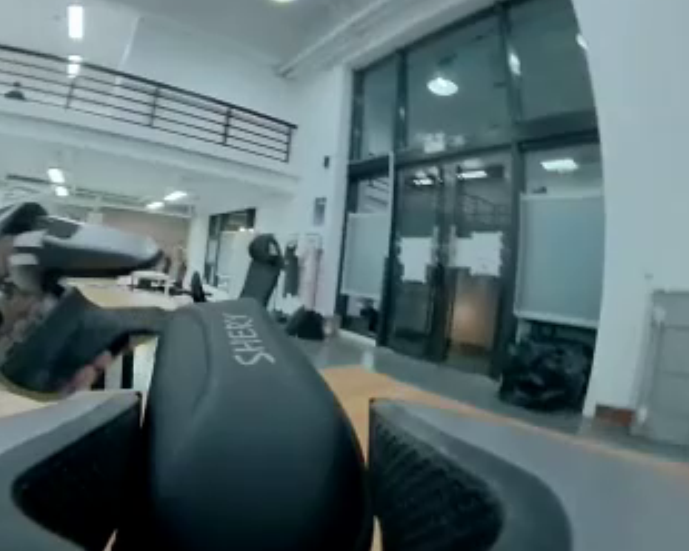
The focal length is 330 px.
Q1. Distance, the surface at (534, 92) to the surface at (547, 318)?
A) 4.7 m B) 2.3 m C) 1.1 m D) 0.6 m
A1. B) 2.3 m

Q2. Which is at less depth: the surface at (143, 261) or the surface at (496, 381)?
A) the surface at (143, 261) B) the surface at (496, 381)
A2. A) the surface at (143, 261)

Q3. I'd like to know the distance between the surface at (303, 16) and the surface at (403, 261).
A) 6.7 m B) 10.6 m C) 2.6 m D) 4.2 m
A3. D) 4.2 m

